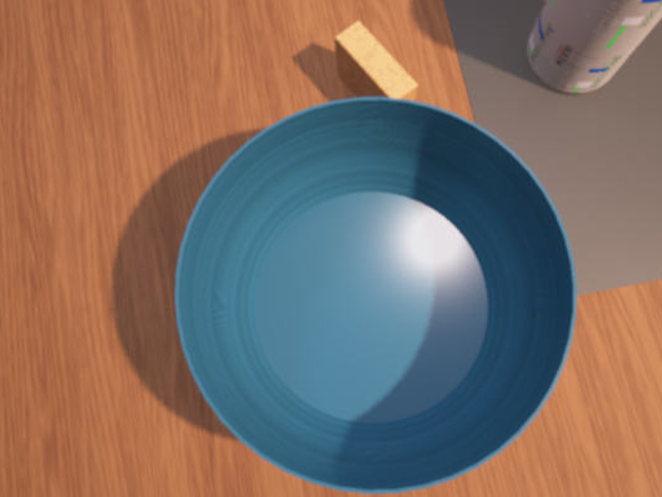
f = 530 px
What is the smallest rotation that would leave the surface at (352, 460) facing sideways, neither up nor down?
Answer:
16 deg
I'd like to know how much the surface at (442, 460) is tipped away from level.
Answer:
82 deg
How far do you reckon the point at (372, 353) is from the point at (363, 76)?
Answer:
7 in
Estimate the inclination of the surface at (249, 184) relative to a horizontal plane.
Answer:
80 deg
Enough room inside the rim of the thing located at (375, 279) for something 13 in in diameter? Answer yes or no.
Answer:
no
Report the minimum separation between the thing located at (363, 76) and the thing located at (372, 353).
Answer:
1 in
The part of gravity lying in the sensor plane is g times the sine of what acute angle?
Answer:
14 deg
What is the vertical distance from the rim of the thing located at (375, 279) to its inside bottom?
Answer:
3 in
